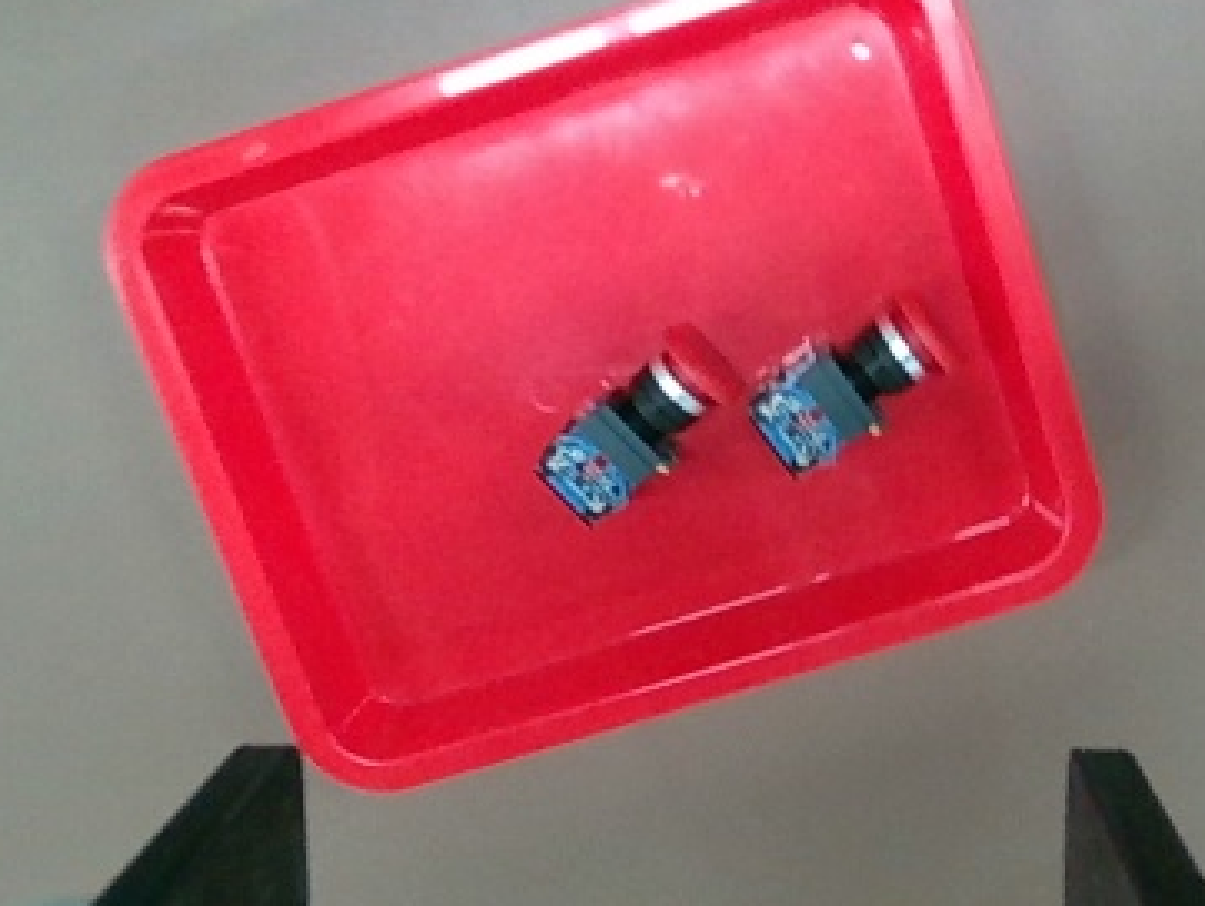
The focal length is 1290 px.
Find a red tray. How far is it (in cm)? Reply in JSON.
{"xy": [381, 288], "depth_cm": 51.1}
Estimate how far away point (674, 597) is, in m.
0.53
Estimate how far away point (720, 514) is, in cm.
52.4
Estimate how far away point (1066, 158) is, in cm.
50.5
